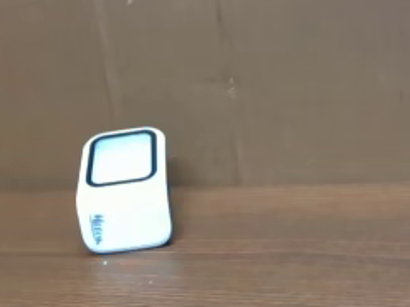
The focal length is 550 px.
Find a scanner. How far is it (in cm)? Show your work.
Position in the image: (125, 193)
Edge pixels: (76, 195), (167, 186)
Size in pixels = √((167 - 76)² + (195 - 186)²) = 91 px
Physical size ≈ 8.9 cm
Depth = focal length × physical size / size in pixels = 550 × 8.9 / 91 = 53.8 cm
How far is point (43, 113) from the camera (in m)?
0.696
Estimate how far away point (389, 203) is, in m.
0.554
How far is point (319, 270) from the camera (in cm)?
46.1
